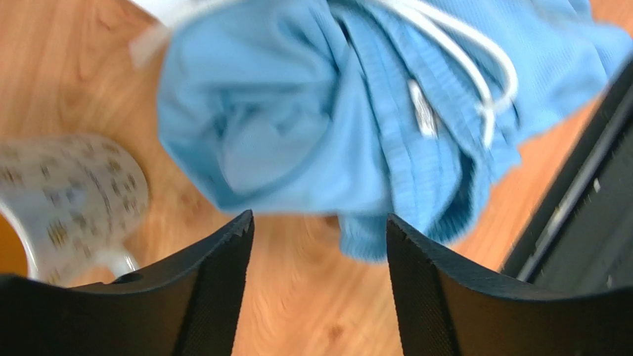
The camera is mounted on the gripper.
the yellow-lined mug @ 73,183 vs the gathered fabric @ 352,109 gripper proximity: gathered fabric
